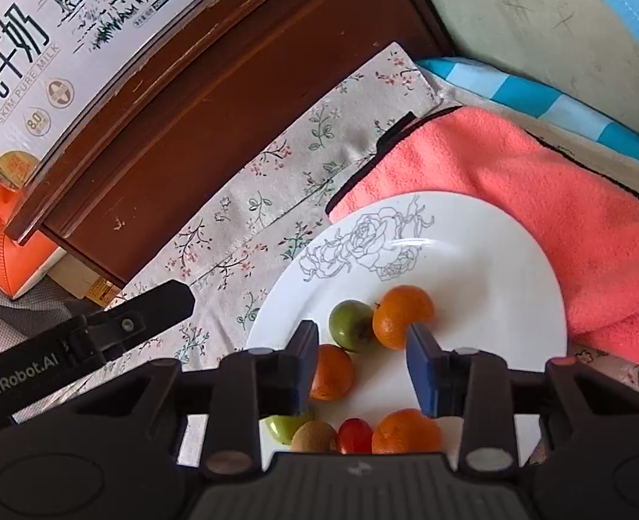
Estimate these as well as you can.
Is the spot at pixel (614, 370) nearer the camera than the spot at pixel (8, 185) is?
Yes.
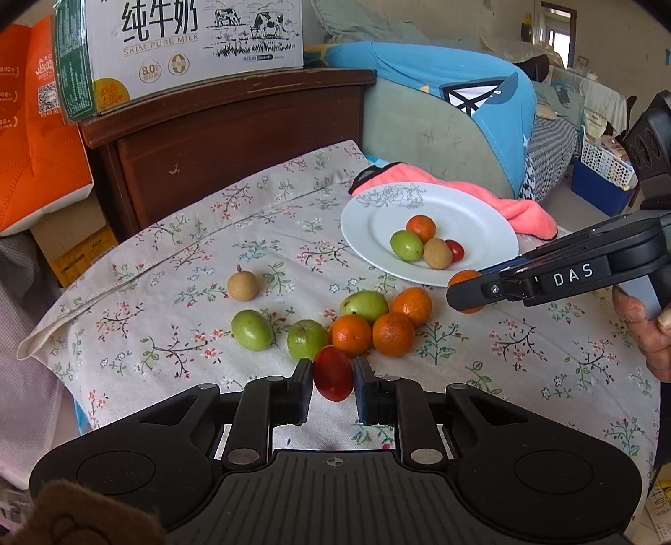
Is the spot at pixel (120, 78) nearer the camera than the spot at pixel (300, 185) is?
Yes.
